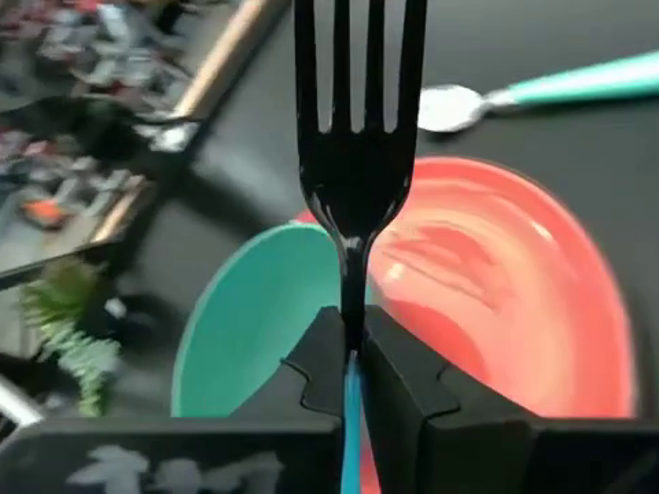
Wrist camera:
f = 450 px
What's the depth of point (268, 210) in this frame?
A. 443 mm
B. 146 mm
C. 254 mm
A
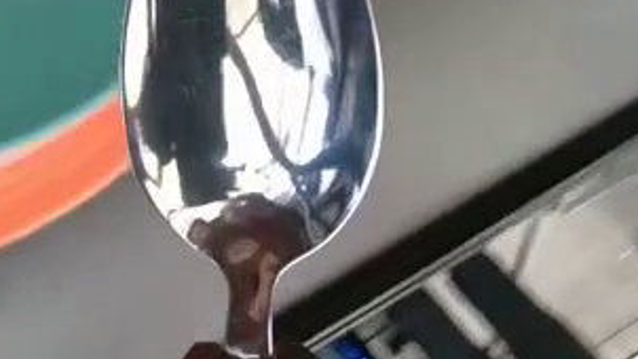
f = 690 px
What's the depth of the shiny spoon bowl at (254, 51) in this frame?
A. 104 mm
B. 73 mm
A
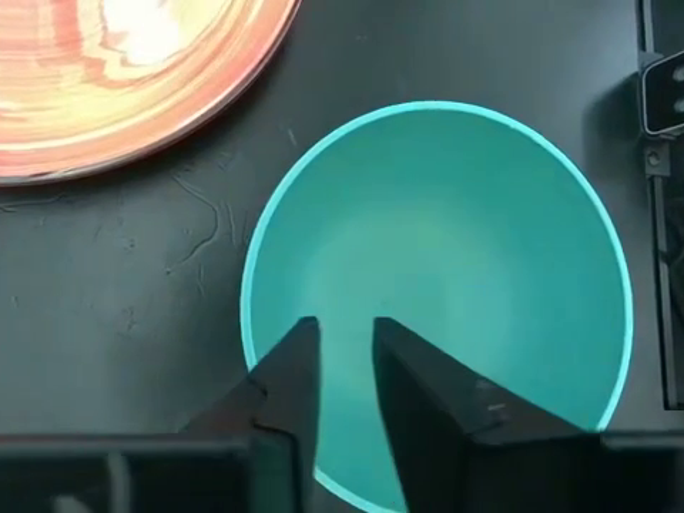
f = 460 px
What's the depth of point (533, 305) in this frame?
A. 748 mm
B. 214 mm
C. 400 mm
B
